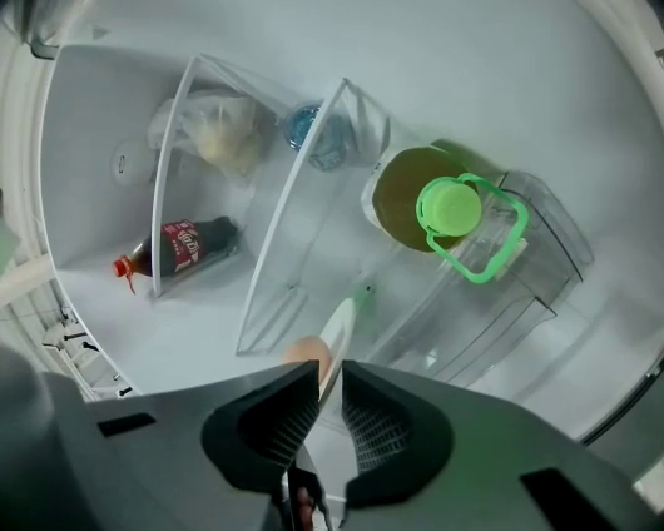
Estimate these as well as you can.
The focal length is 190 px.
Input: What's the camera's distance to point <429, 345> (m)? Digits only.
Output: 0.157
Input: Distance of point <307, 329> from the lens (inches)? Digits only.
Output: 16.3
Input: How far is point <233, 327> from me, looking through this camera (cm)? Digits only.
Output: 33.0
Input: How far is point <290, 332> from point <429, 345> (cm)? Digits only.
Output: 29.9
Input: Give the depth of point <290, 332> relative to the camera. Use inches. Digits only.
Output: 15.2
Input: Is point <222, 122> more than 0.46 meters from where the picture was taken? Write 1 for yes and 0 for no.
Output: 0
